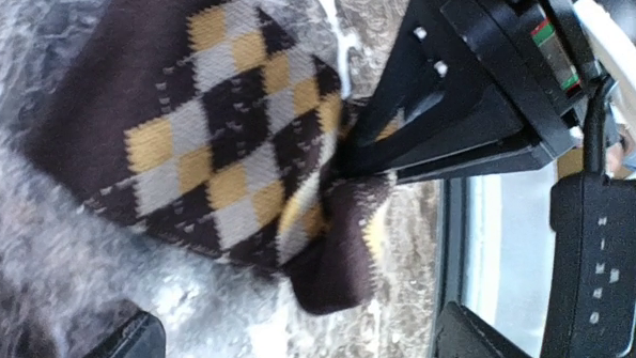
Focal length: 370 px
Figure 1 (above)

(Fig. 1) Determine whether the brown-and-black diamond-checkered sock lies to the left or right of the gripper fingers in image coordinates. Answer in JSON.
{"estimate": "left"}

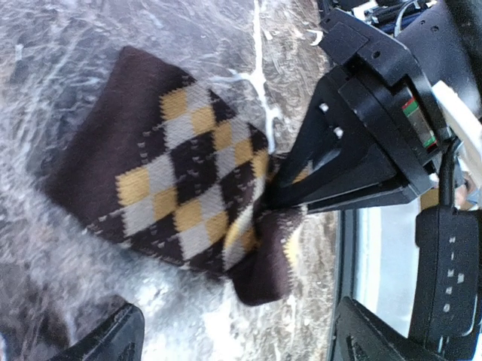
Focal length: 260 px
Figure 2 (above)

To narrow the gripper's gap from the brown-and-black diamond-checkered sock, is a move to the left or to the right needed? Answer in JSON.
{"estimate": "left"}

